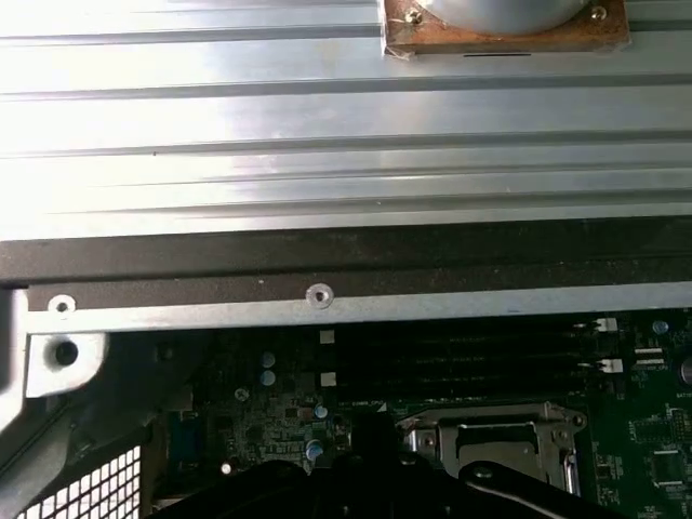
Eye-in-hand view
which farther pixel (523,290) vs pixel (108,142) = pixel (108,142)
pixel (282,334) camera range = 22.8cm
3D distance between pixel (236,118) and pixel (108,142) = 8.1cm
